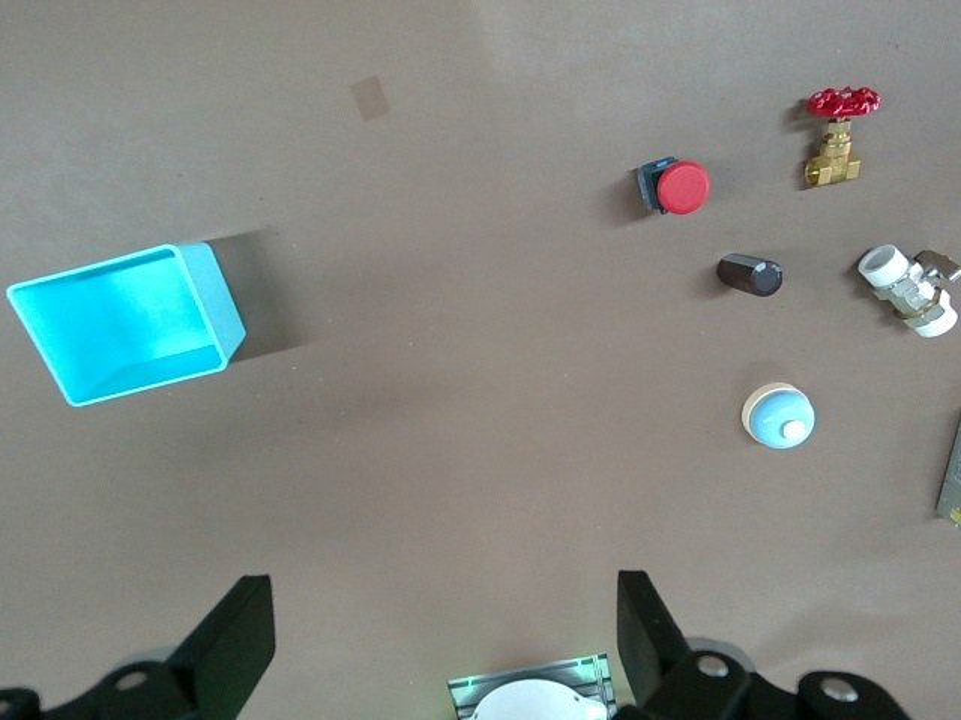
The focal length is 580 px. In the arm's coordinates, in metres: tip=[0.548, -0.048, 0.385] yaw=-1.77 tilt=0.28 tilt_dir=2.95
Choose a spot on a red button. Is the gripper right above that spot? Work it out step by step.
Red button: pixel (685, 183)
Going straight down, the gripper lands at: (471, 281)
Error right in the picture ≈ 0.164 m
Error up in the picture ≈ 0.086 m
Picture right, in the arm's axes = (cos(yaw), sin(yaw)) = (cos(-1.77), sin(-1.77)) = (-0.198, -0.980)
Picture up, in the arm's axes = (-sin(yaw), cos(yaw)) = (0.980, -0.198)
Move = error right * picture right + error up * picture up = 0.164 * (-0.198, -0.980) + 0.086 * (0.980, -0.198) = (0.052, -0.178) m
New position = tip + move = (0.548, -0.048) + (0.052, -0.178) = (0.600, -0.226) m
Distance to move = sqrt(0.052^2 + (-0.178)^2) = 0.185 m
Lined up (within 0.02 m)? 0.185 >= 0.02, so no
